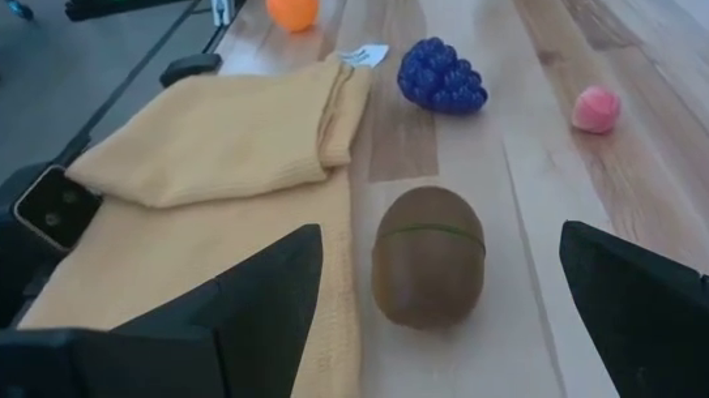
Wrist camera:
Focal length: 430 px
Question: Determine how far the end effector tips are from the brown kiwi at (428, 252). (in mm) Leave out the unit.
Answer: 69

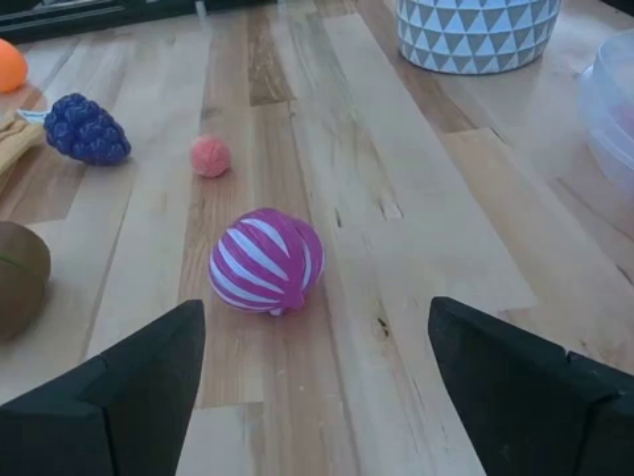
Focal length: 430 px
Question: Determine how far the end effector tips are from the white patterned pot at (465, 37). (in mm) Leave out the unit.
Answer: 316

